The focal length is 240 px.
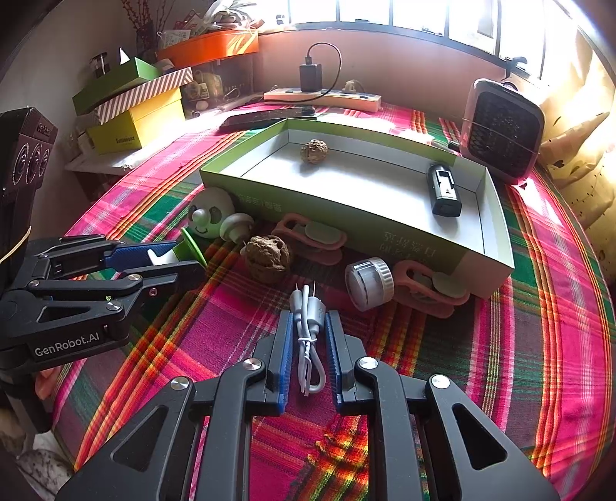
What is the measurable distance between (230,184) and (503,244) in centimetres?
20.4

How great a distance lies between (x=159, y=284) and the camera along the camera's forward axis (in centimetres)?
10.7

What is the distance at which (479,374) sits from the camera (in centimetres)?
10.0

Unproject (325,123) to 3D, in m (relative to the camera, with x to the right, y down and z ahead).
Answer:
(0.023, -0.155, 0.240)

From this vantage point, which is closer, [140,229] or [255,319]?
[255,319]

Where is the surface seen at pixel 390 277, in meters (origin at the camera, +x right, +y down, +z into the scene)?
(0.044, 0.009, 0.118)

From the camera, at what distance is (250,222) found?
16.0 centimetres

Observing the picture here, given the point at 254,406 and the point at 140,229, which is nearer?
the point at 254,406

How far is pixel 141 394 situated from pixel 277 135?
281 mm

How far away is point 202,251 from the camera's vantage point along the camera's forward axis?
169 mm

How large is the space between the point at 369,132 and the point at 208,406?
0.872ft

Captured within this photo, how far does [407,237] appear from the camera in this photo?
12.7 centimetres

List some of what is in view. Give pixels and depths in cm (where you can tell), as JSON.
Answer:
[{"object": "pink fan heater", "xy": [501, 131]}, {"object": "round white light", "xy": [368, 283], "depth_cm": 11.8}, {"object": "small coiled white cable", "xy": [308, 339]}]

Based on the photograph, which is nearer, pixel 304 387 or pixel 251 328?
pixel 304 387

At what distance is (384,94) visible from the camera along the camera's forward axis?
18.67 inches

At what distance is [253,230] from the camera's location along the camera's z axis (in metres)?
0.174

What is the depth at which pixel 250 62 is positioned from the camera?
0.494 m

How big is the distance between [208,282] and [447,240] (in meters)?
0.150
